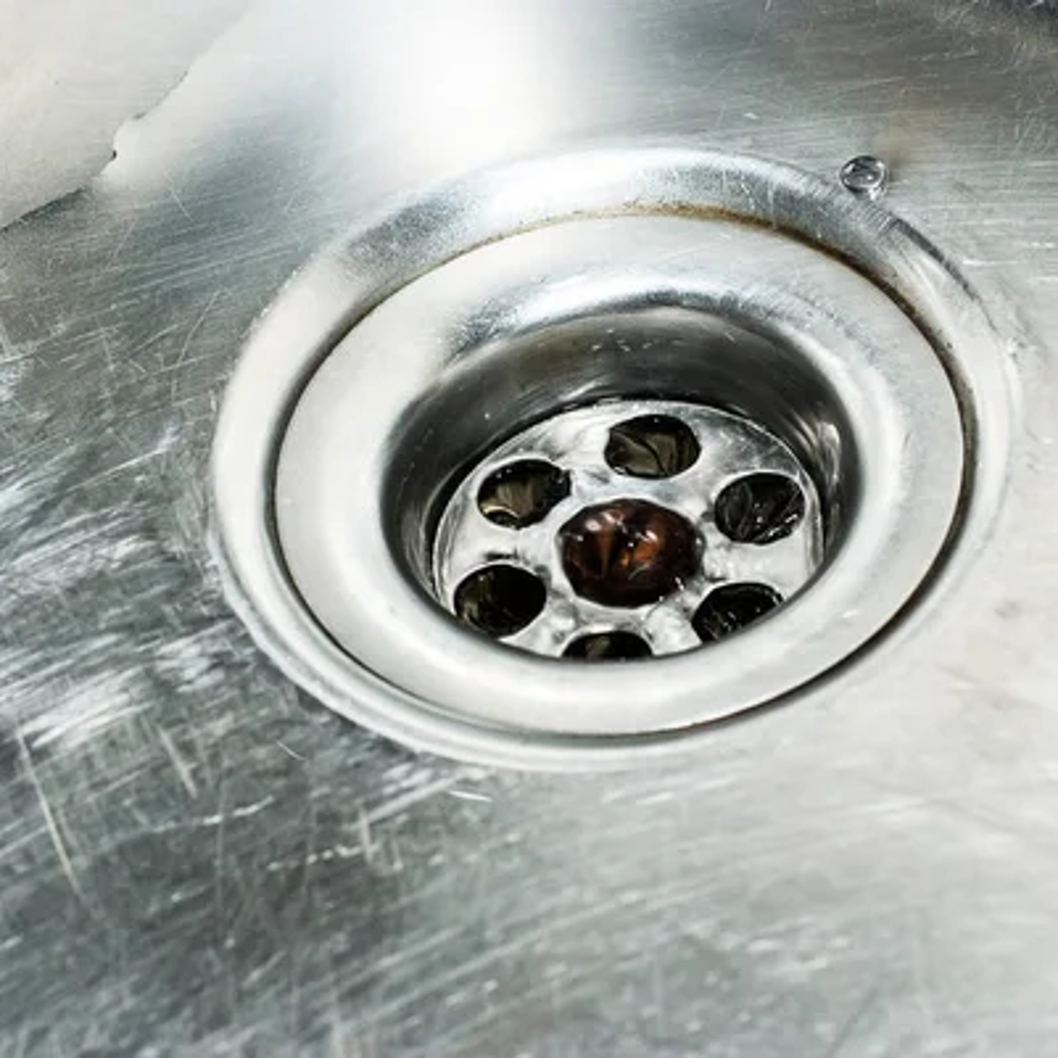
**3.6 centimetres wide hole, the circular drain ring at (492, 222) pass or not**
No.

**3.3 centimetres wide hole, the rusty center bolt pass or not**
Yes.

